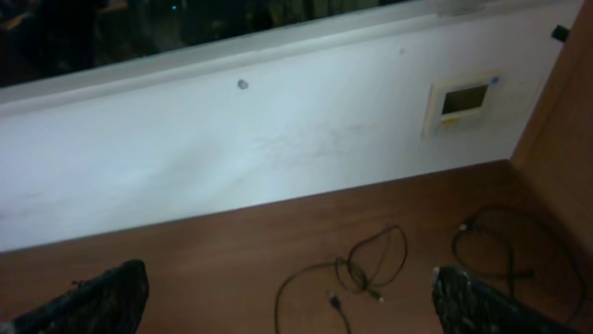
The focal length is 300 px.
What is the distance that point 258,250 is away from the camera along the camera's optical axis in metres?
0.671

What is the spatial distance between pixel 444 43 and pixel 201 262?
2.128 ft

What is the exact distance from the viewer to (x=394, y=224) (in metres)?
0.665

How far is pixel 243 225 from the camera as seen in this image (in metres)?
0.724

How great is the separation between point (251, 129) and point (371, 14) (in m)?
0.294

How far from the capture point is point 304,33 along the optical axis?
1.622 feet

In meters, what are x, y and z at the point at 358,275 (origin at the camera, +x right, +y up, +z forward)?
(0.128, -0.218, 0.600)

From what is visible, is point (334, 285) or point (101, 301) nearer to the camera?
point (101, 301)

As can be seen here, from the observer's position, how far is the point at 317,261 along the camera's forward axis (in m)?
0.633

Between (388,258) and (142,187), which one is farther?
(142,187)

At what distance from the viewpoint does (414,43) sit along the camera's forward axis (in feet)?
1.644

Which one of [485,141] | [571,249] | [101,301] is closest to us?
[101,301]

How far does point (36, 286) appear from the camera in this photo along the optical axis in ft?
2.277

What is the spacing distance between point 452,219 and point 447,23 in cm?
39.8

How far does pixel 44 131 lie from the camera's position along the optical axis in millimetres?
544

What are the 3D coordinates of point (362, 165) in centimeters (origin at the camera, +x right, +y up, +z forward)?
(16.0, 0.1, 70.1)

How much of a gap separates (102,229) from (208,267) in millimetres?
327
